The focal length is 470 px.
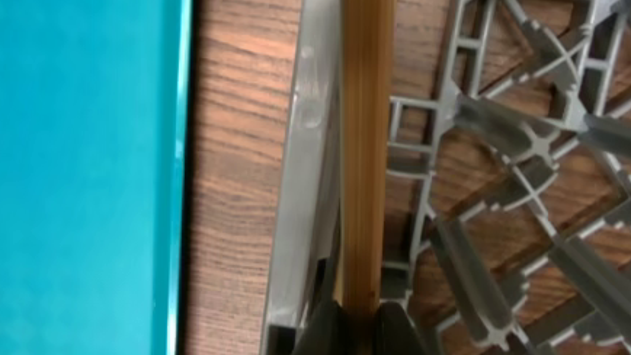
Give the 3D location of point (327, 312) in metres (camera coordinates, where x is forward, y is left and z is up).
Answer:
(0.087, -0.002, -0.024)

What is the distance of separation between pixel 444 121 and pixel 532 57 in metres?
0.044

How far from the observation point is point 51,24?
208 millimetres

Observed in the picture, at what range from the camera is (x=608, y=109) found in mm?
191

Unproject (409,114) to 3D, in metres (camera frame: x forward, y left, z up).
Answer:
(0.198, -0.040, 0.027)

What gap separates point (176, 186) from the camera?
21.0 centimetres

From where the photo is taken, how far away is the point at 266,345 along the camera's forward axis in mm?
125

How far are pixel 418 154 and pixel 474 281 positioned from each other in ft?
0.219

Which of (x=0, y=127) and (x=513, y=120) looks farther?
(x=0, y=127)

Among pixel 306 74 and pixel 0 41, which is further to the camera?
pixel 0 41

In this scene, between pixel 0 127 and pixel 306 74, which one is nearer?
pixel 306 74

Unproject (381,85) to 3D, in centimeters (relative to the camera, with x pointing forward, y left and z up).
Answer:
(7.0, -1.0, 1.4)

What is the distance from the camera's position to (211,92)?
0.692 ft

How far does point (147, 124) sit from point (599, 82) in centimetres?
19.2

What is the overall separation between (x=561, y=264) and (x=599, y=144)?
0.173 ft

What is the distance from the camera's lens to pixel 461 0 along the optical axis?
176mm

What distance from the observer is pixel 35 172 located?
8.91 inches

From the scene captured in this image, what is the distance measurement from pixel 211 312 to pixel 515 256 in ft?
0.488

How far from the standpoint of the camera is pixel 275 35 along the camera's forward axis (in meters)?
0.202

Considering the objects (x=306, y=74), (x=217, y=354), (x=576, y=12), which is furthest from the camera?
(x=217, y=354)

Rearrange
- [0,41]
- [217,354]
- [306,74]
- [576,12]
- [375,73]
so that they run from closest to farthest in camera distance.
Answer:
1. [375,73]
2. [306,74]
3. [576,12]
4. [0,41]
5. [217,354]

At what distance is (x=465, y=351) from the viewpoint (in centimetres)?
22.9

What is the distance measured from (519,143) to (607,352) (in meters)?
0.165
